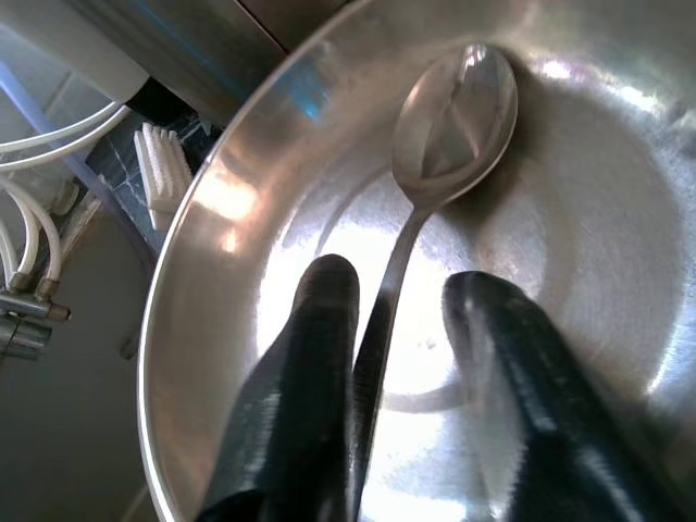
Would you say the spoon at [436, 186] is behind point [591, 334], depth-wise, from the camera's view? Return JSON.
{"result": true}

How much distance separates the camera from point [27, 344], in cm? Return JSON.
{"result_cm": 26.6}

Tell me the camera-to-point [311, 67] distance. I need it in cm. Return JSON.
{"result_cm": 17.4}

